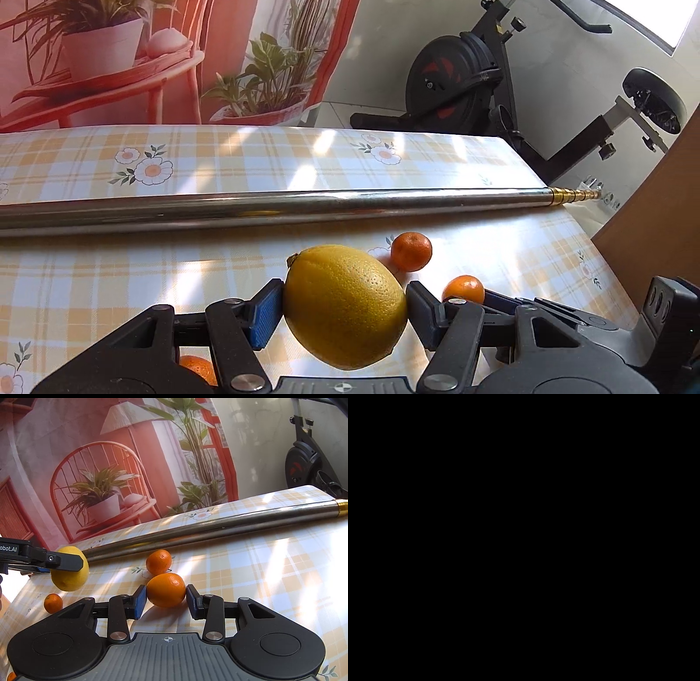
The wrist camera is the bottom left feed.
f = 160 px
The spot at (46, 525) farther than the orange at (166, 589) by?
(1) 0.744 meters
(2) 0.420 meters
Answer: 2
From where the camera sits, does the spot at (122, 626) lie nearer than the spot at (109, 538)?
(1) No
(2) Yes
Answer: 2
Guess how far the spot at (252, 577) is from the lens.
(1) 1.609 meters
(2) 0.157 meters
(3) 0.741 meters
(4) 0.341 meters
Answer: 2
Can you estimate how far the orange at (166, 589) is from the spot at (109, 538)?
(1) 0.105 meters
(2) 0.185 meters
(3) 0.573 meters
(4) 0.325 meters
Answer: 4
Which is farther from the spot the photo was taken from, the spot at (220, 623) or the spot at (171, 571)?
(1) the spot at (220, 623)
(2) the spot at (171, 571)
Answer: 2
